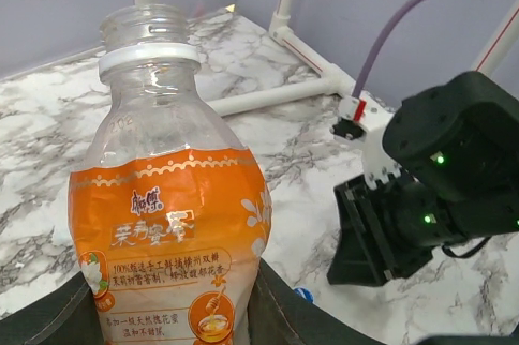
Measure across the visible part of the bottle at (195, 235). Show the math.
Real span ≈ 5.4 cm
Edges: (71, 235), (268, 235)
Span in the image = 268 - 71 = 197 px
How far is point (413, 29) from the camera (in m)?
0.689
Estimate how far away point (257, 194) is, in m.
0.116
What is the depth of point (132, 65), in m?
0.117
